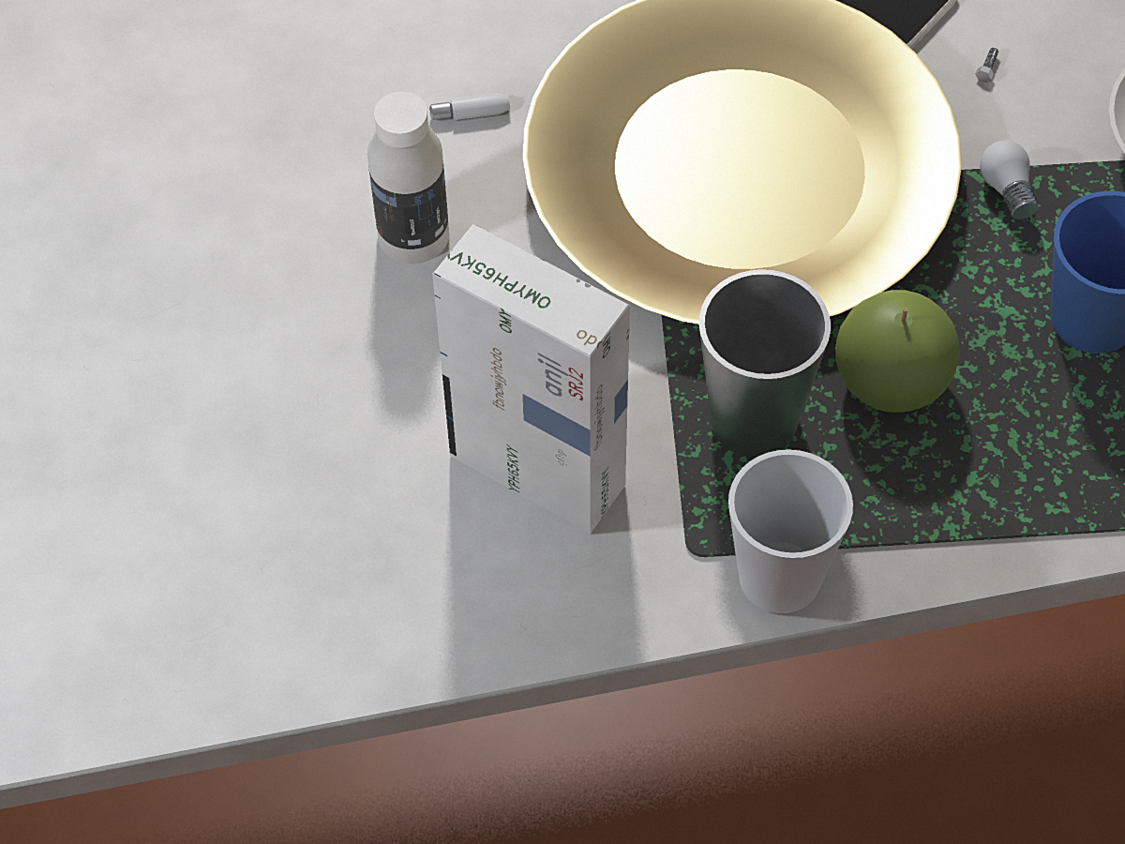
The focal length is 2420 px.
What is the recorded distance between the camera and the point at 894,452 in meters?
1.38

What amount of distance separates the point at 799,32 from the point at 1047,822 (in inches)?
31.59

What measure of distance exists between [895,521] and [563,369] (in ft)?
0.79

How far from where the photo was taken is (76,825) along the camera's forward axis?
2.02 m

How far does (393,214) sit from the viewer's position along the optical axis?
1.41 m

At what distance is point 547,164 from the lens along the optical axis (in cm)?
146.1

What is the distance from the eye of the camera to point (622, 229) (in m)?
1.45

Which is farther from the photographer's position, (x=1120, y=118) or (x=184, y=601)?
(x=1120, y=118)

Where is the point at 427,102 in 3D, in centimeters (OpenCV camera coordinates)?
(-8.5, -20.0, 151.4)

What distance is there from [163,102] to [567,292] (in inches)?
16.31

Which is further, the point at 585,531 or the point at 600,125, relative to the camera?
the point at 600,125

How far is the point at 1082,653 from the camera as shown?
2095 mm

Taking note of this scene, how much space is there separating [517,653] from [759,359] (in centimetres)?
22.1

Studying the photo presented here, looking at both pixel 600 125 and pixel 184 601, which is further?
pixel 600 125

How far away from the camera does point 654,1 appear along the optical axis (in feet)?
5.00

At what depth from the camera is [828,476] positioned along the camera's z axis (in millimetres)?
1279

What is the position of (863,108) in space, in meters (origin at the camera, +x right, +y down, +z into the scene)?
(0.186, -0.194, 1.495)
